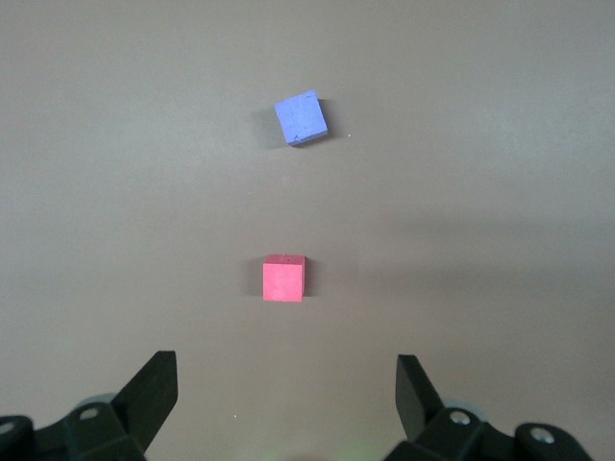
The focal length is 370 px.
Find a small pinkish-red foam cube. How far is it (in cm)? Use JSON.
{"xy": [282, 269], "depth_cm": 56.3}
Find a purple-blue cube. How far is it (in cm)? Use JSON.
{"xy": [300, 114], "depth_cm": 52.4}
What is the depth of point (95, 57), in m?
0.580
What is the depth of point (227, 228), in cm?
61.7
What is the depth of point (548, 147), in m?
0.574
